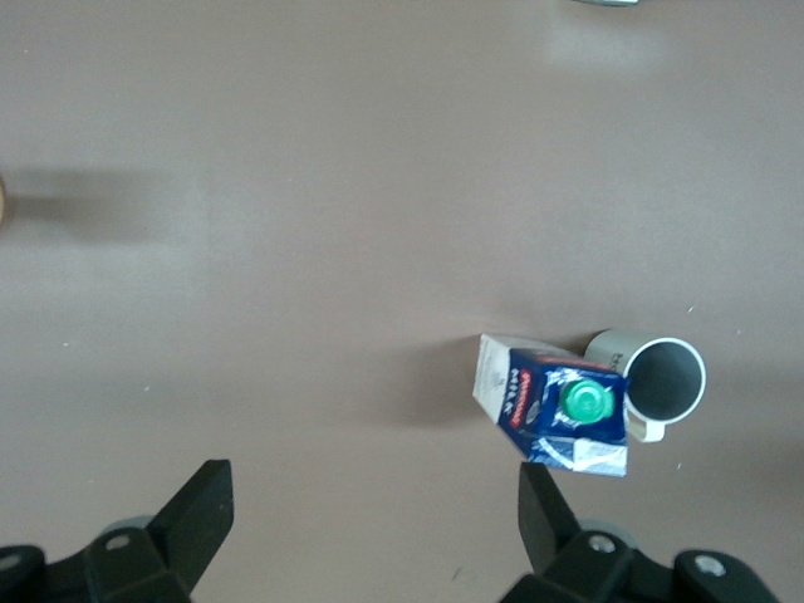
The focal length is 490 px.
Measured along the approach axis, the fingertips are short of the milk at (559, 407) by 187 mm.
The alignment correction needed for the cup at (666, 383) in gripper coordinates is 283 mm right and 48 mm down.
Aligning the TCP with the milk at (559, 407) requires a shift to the right.
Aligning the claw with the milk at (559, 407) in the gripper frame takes 121 mm right and 27 mm down.
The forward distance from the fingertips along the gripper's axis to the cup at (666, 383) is 340 mm.
